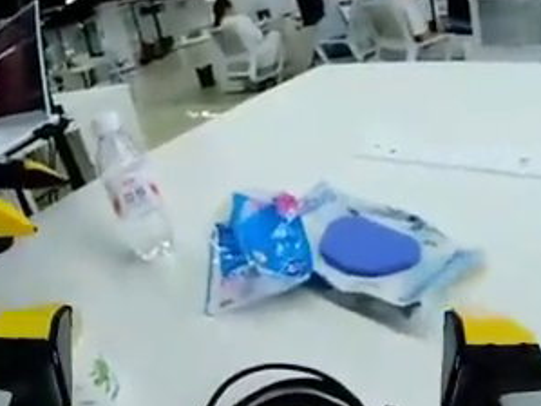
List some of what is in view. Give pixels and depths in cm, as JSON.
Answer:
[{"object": "bottle", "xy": [132, 189], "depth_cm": 39.5}, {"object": "packets", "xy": [281, 238], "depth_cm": 38.0}]

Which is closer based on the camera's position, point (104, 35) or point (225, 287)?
point (225, 287)

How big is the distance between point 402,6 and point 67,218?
236.2 cm

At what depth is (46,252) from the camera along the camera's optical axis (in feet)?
1.65

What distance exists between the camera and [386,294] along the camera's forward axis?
0.972 ft

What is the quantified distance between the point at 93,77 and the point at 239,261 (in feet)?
17.87

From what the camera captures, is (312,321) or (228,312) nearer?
(312,321)

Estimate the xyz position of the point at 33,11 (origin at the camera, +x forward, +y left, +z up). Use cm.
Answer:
(57.4, 46.7, 35.8)

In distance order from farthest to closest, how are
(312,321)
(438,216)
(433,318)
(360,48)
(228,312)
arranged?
(360,48) → (438,216) → (228,312) → (312,321) → (433,318)

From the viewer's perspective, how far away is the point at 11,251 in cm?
52.6

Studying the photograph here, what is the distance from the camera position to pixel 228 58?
328.5 centimetres

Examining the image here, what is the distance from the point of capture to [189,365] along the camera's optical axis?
0.29 meters

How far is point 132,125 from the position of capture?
6.997ft

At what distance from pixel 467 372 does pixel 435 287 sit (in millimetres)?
234

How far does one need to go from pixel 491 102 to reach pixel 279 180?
0.44 meters

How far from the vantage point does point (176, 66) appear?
16.780ft

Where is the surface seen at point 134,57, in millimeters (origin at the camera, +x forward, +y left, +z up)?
(5073, 2000, 2104)

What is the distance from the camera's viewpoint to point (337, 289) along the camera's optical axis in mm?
320
